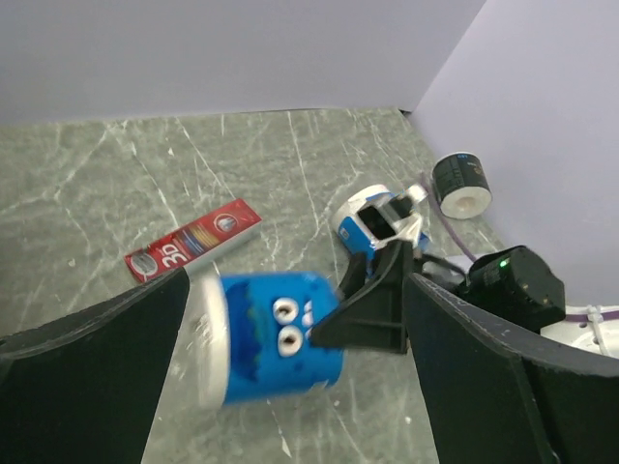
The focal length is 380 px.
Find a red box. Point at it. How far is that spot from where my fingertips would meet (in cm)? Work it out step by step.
Where the fingertips would meet: at (293, 279), depth ~ 14.9 cm
Red box: at (203, 241), depth ~ 53.4 cm
Ahead = object depth - fingertip depth = 53.4 - 14.9 = 38.5 cm
Right of the fingertips ~ -14.2 cm
Down from the fingertips ~ -0.8 cm
Distance = sqrt(ahead**2 + right**2 + down**2) = sqrt(38.5**2 + (-14.2)**2 + (-0.8)**2) = 41.0 cm
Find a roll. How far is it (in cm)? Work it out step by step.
Location: (462, 192)
Opposite edges: (450, 155), (471, 217)
Apparent size = sqrt((471 - 450)**2 + (217 - 155)**2) = 65 px
Actual size ~ 13.7 cm
Depth = focal length * actual size / apparent size = 380 * 13.7 / 65 = 80.1 cm
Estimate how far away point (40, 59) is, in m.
0.54
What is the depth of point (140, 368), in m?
0.11
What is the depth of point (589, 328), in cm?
33.6
